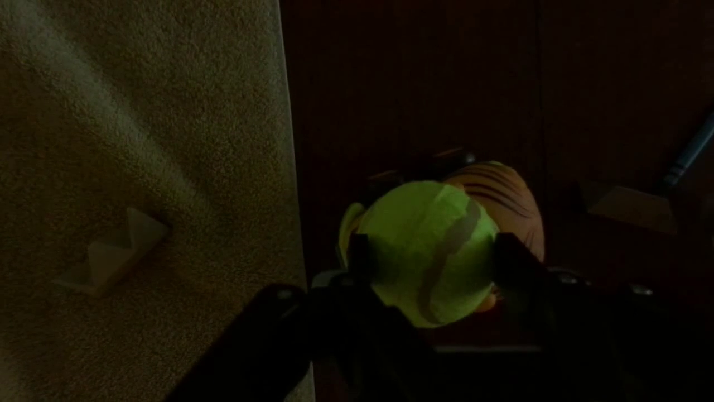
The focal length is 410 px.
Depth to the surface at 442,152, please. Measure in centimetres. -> 26.6 cm
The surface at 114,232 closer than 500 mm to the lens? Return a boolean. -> True
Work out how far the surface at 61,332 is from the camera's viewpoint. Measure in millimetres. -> 251 mm
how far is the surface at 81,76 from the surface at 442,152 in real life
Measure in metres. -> 0.220 m
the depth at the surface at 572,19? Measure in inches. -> 10.5 in
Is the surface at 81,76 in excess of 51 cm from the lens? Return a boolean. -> False
